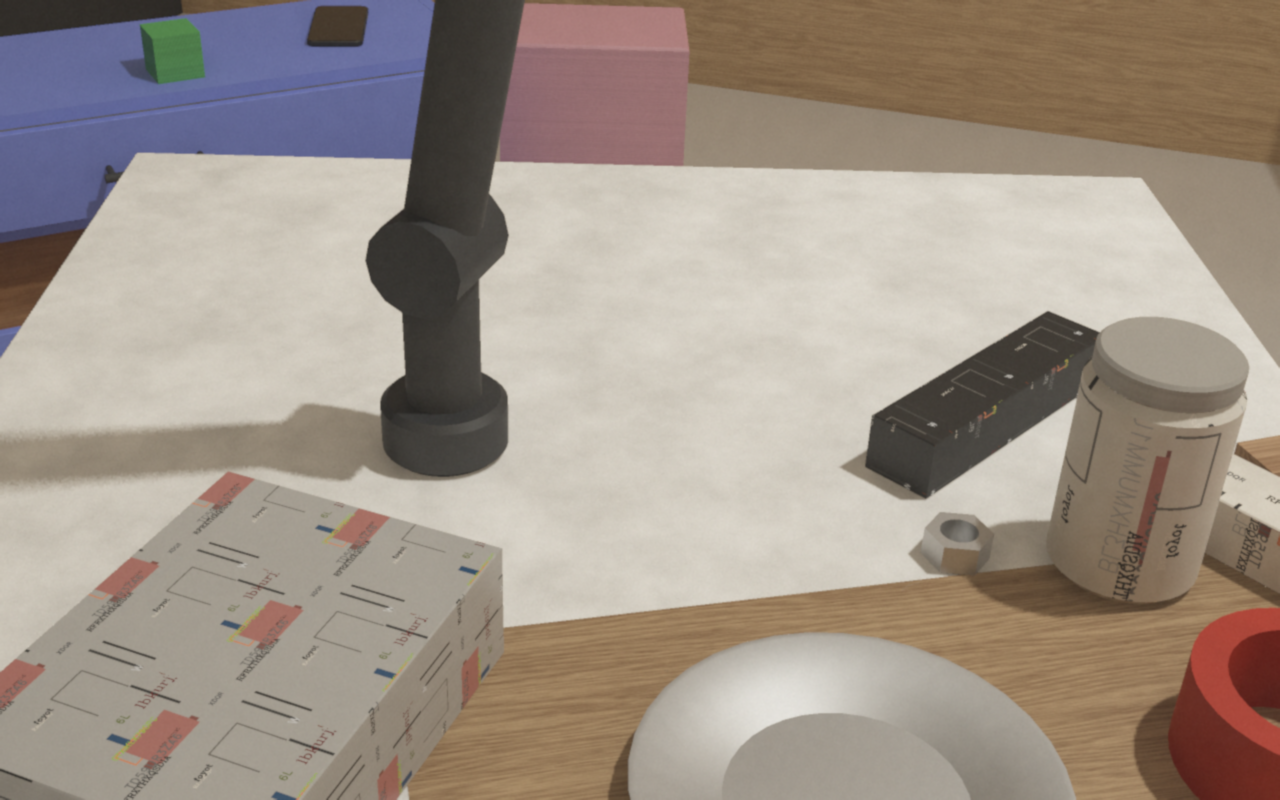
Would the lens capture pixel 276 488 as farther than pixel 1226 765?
Yes

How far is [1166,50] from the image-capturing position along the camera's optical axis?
346.4 centimetres

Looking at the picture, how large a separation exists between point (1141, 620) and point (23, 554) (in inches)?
22.87

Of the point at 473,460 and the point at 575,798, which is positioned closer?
the point at 575,798

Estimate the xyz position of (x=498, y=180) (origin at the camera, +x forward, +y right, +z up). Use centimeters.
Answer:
(122.8, -11.3, 17.6)

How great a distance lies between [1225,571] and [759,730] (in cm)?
29.3

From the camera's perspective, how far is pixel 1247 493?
0.824m

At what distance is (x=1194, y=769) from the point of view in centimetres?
68.3

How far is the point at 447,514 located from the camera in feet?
2.772

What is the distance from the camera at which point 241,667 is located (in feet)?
2.097

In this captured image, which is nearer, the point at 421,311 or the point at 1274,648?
the point at 1274,648

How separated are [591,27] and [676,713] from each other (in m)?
1.653

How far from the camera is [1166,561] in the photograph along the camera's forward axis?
30.61 inches

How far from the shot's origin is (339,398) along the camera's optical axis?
37.10 inches

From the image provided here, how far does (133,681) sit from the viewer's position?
2.067ft

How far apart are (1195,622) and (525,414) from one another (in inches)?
15.68

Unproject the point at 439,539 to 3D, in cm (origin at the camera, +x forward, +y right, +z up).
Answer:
(71.8, -9.4, -6.5)
